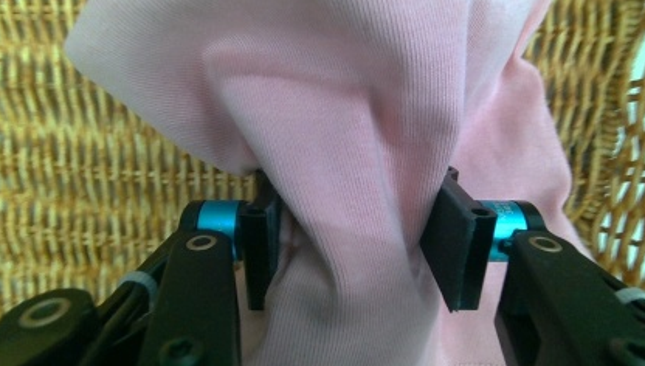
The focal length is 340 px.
(1) How far off is the pink cloth near (x=352, y=137) from whoever took this picture? Answer in inches. A rough figure will do. Digits only.
Solution: 3
(2) The basket near (x=89, y=166) vs the spot at pixel (x=552, y=284): how much deeper into the scene is the first? Answer in inches. A rough figure will do. Digits only.
Solution: 3
(3) Determine whether the spot at pixel (x=121, y=242) is located at a distance greater than 10 in from the camera.
Solution: No
(4) When you look at this photo, can you tell me which of the two, the spot at pixel (x=509, y=22) or the spot at pixel (x=633, y=27), is positioned farther away from the camera that took it?
Solution: spot at pixel (x=633, y=27)
(5) Is the spot at pixel (x=526, y=118) at less than 3.2 in from the camera?
Solution: No
(6) depth from camera for the spot at pixel (x=115, y=113)
Answer in inches. A rough figure will do. Digits only.
Solution: 5
(7) Taking 2 in as the threshold, is the spot at pixel (x=127, y=151) beyond it from the camera?
Solution: Yes
